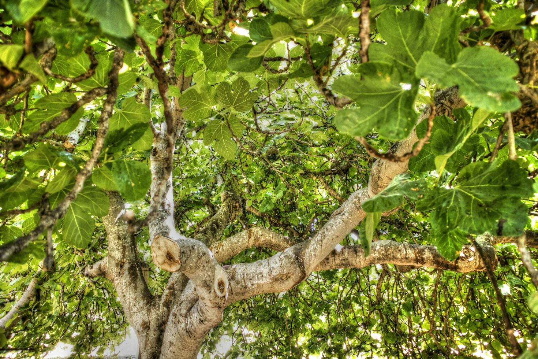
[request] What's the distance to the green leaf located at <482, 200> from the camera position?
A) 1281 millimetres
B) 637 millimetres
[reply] B)
